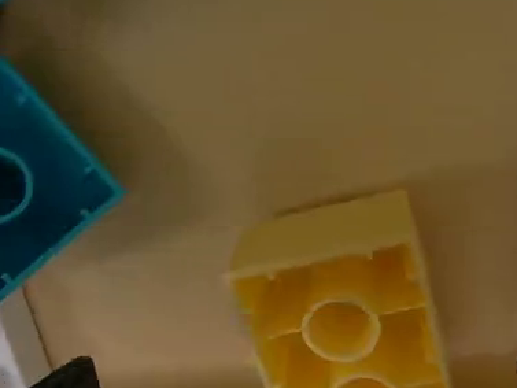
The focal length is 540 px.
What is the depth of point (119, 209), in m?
0.11
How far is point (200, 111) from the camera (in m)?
0.10
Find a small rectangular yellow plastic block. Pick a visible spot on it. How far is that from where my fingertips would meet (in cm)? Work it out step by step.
Where the fingertips would meet: at (310, 381), depth ≈ 9.5 cm
Small rectangular yellow plastic block: at (328, 281), depth ≈ 9.0 cm
Forward = object depth − fingertip depth = 9.0 − 9.5 = -0.5 cm
Right of the fingertips ≈ 0.3 cm
Down from the fingertips ≈ -1.9 cm
Distance = √(forward² + right² + down²) = √((-0.5)² + 0.3² + (-1.9)²) = 2.0 cm
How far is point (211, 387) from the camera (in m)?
0.12
